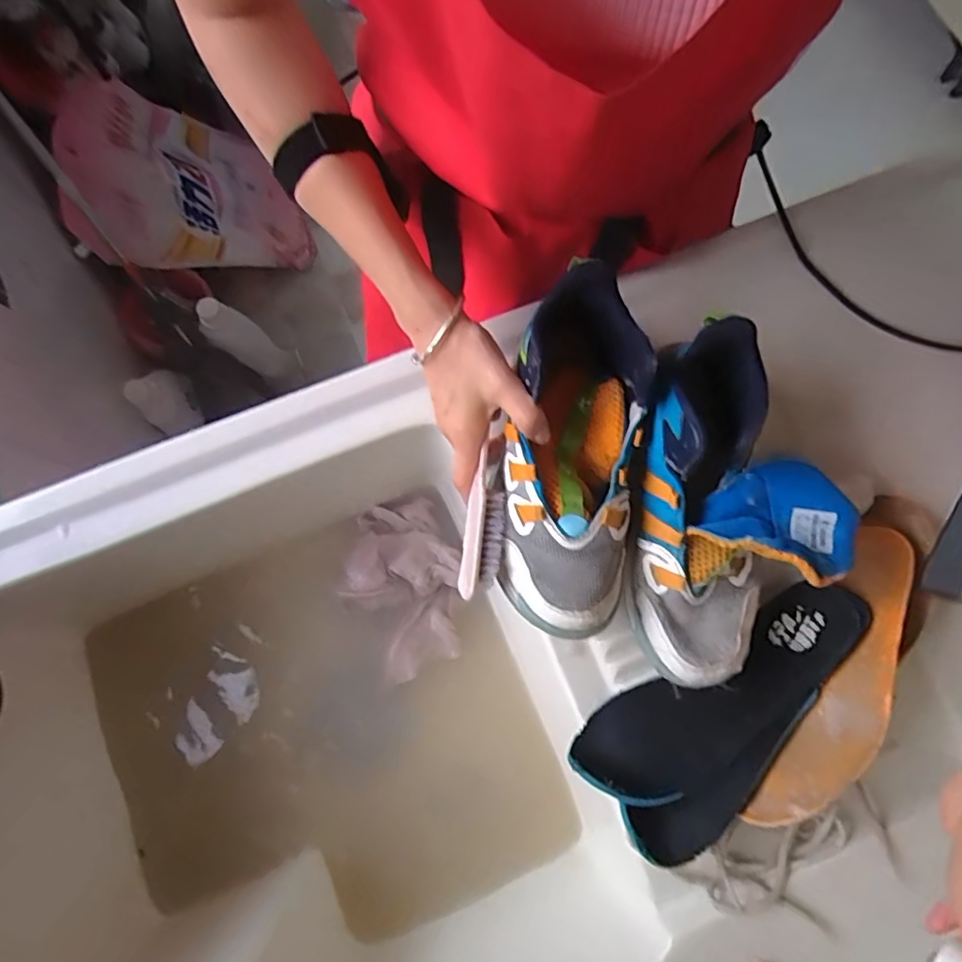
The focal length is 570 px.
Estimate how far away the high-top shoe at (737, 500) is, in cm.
37.1
